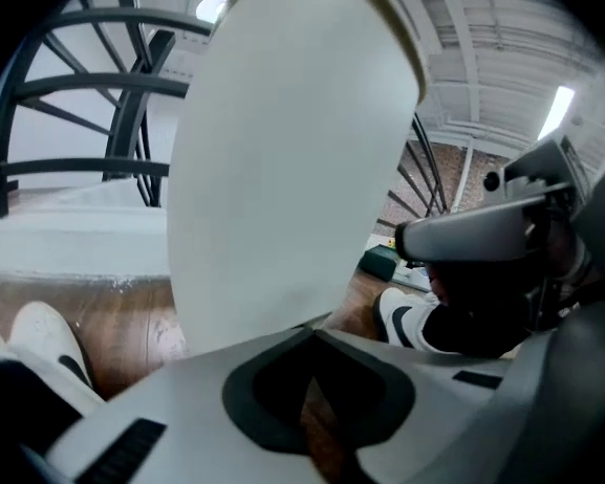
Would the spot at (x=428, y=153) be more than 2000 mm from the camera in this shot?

no

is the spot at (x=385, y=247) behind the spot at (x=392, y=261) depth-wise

yes

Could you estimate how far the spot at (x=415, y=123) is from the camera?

The depth is 819 mm.

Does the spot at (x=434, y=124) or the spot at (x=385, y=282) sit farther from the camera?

The spot at (x=434, y=124) is further away.

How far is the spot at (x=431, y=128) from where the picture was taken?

Somewhere near 2864 mm.

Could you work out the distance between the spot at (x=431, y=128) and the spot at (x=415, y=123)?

3861 mm or so.

